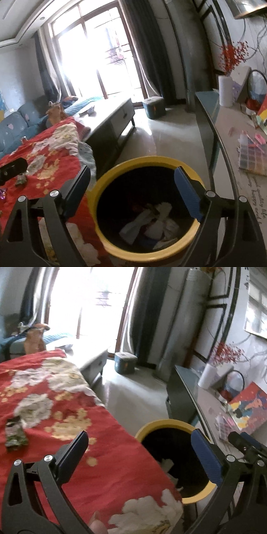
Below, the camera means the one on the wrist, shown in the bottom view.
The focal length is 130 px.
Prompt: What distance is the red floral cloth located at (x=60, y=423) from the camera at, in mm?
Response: Along the camera's viewing axis, the red floral cloth located at (x=60, y=423) is 228 mm out.

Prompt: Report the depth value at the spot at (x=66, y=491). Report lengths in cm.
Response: Looking through the camera, the spot at (x=66, y=491) is about 13.0 cm away.

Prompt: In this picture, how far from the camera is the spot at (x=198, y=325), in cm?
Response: The range from the camera to the spot at (x=198, y=325) is 136.7 cm.

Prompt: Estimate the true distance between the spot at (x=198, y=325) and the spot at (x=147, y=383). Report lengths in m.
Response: The straight-line distance between the spot at (x=198, y=325) and the spot at (x=147, y=383) is 1.129 m.

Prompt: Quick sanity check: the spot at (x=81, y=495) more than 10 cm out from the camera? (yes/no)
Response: yes

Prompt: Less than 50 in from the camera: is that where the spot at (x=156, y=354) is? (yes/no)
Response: no

